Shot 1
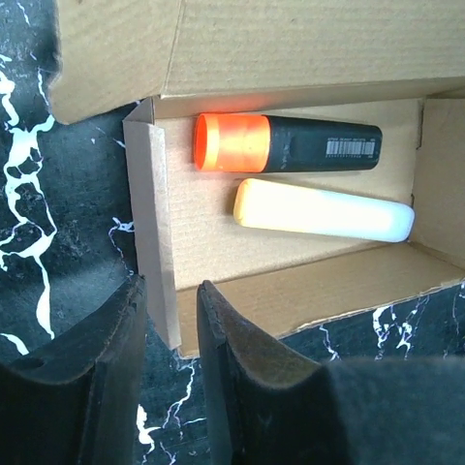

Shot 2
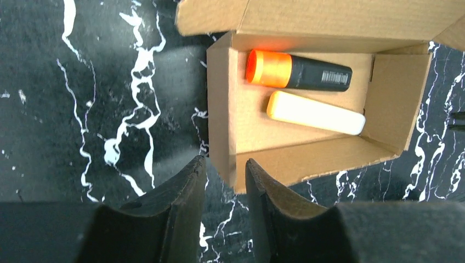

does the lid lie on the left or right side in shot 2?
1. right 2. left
1
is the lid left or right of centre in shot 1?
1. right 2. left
2
